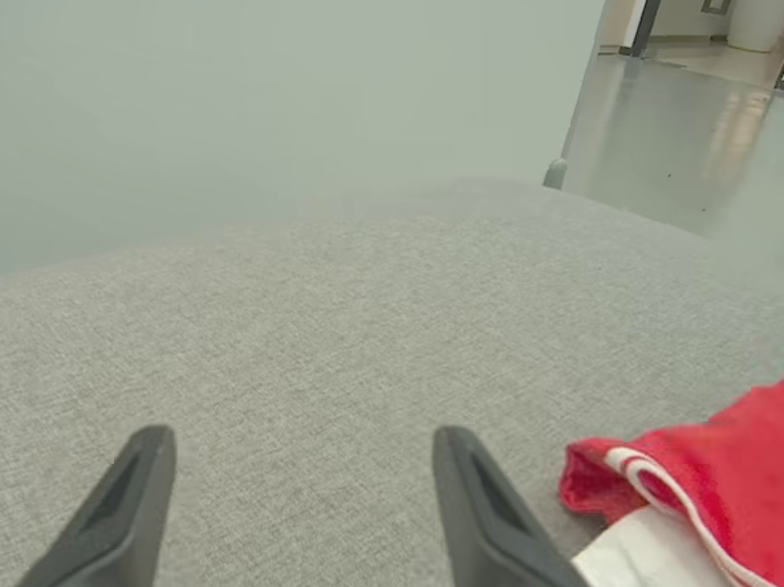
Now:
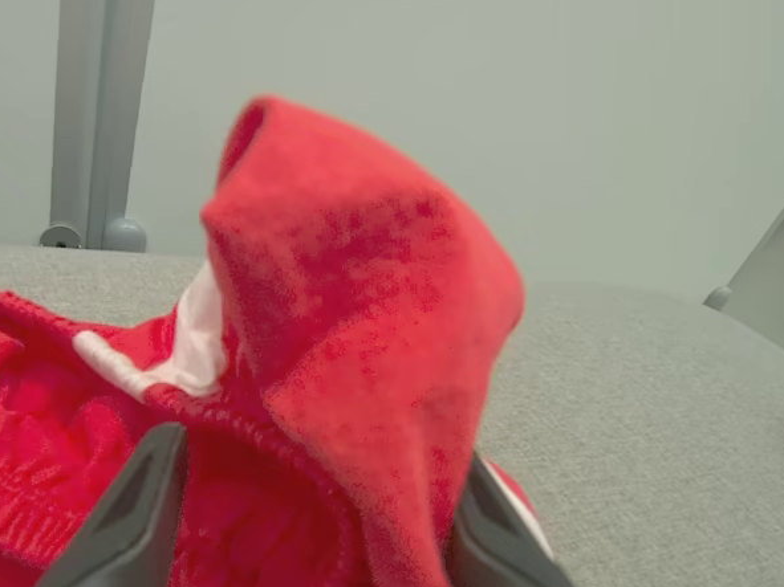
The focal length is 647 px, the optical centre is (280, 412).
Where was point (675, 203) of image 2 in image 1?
[483, 96]
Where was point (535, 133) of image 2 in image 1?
[319, 70]
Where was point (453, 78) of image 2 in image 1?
[216, 41]
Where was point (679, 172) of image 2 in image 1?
[476, 66]
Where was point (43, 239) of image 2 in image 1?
out of view
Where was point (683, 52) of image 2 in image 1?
out of view
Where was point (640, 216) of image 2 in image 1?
[454, 119]
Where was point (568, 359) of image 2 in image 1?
[343, 274]
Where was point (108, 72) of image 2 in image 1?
out of view
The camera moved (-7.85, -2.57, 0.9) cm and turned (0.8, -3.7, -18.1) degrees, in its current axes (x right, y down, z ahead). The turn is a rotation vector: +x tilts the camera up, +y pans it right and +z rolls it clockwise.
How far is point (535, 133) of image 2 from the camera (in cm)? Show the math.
Same point in image 1: (319, 70)
Lens distortion: small
With the camera's turn undone = (319, 70) rotated by (-0.8, 3.7, 18.1) degrees = (464, 113)
Disparity in x = 464 - 535 = -71 px
Pixels from centre = 464 - 280 = 184 px
Depth = (focal length * move right - pixels from centre * move ahead) / disparity = (647 * (-7.85) - 184 * 0.9) / (-71) = (-5078.95 - 165.6) / (-71) = -5244.55 / (-71) = 73.9 cm
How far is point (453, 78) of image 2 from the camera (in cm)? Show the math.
Same point in image 1: (216, 41)
Lens distortion: small
With the camera's turn undone = (216, 41) rotated by (-0.8, 3.7, 18.1) degrees = (374, 57)
Disparity in x = 374 - 453 = -79 px
Pixels from centre = 374 - 280 = 94 px
Depth = (focal length * move right - pixels from centre * move ahead) / disparity = (647 * (-7.85) - 94 * 0.9) / (-79) = (-5078.95 - 84.6) / (-79) = -5163.55 / (-79) = 65.4 cm
